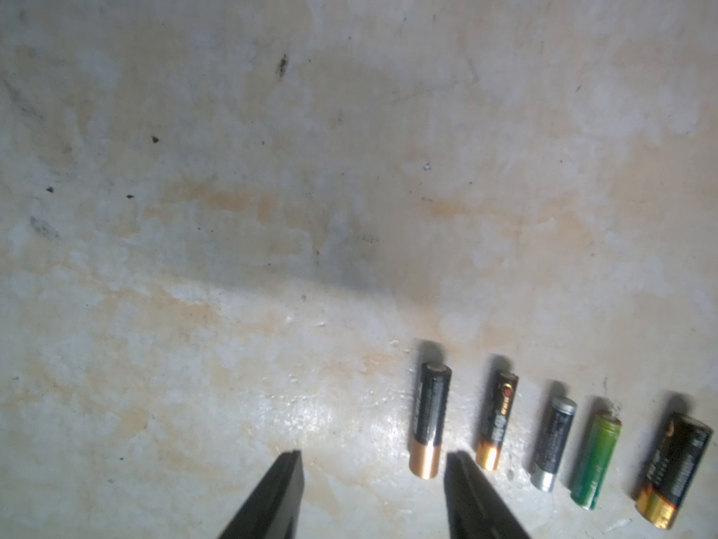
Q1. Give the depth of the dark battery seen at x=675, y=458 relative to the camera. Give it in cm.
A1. approximately 14 cm

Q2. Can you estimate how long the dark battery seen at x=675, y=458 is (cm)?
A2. approximately 5 cm

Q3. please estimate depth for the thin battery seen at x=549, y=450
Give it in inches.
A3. approximately 6 in

